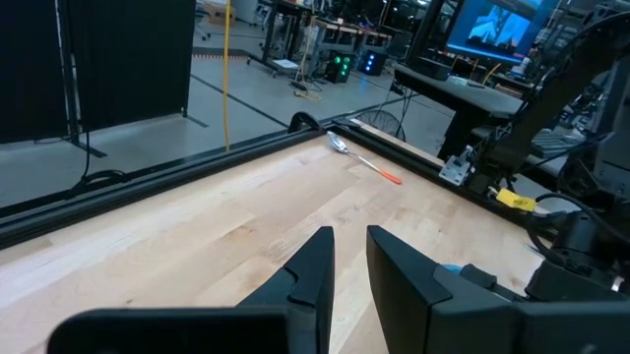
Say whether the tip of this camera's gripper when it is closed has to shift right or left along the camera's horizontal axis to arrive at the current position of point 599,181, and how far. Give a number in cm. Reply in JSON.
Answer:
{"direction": "right", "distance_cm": 29.0}

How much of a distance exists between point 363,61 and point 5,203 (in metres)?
5.323

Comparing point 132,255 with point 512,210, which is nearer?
point 132,255

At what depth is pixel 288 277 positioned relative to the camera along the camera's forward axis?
0.069 m

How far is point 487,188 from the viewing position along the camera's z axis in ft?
2.339

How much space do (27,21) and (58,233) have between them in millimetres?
1960

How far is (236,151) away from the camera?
0.581 metres

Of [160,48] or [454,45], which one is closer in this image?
[454,45]

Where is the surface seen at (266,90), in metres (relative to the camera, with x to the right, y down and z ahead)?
(-0.683, -1.194, 4.241)

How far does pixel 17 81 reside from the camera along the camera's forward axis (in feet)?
5.543

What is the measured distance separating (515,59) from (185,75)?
2.468 m

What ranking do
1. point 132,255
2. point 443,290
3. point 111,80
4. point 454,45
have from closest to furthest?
point 443,290
point 132,255
point 454,45
point 111,80

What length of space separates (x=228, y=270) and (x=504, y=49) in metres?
1.556

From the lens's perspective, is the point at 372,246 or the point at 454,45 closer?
the point at 372,246

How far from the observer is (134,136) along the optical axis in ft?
7.819

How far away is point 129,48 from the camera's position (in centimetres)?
217.8

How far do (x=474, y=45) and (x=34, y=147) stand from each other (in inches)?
95.15

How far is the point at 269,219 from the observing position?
1.515ft

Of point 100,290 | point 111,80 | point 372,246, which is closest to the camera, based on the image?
point 372,246

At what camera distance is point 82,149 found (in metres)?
2.004

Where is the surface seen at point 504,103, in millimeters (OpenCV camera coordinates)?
(733, -302, 1241)

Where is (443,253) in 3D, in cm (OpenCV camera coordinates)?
(20.5, 11.8, 51.7)

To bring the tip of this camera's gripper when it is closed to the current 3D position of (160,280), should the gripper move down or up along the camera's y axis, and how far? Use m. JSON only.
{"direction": "down", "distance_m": 0.085}

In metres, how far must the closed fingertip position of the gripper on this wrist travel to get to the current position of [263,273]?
0.290

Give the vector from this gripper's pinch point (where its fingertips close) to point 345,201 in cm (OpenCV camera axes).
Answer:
(3.9, 1.7, 45.9)

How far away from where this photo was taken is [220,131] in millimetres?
2860

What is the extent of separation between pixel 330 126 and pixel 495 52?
1.005m
